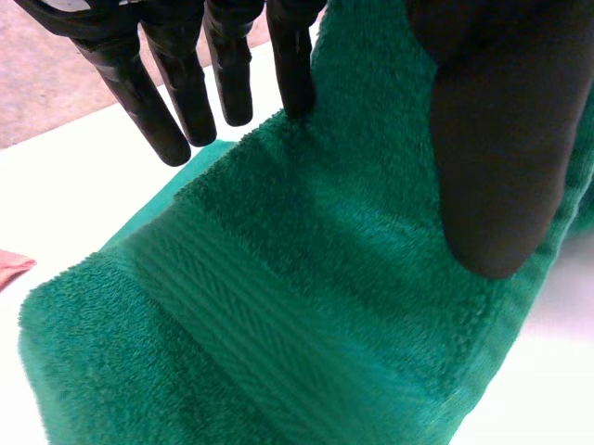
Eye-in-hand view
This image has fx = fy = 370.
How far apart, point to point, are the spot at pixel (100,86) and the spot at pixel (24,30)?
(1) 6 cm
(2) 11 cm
(2) 11 cm
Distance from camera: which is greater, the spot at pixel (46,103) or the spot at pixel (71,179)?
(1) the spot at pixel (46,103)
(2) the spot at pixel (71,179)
(1) the spot at pixel (46,103)
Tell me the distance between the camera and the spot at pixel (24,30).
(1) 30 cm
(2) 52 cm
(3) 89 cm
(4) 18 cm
(2) 52 cm
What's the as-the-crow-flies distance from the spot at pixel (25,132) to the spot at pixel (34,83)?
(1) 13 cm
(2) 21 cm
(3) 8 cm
(3) 8 cm
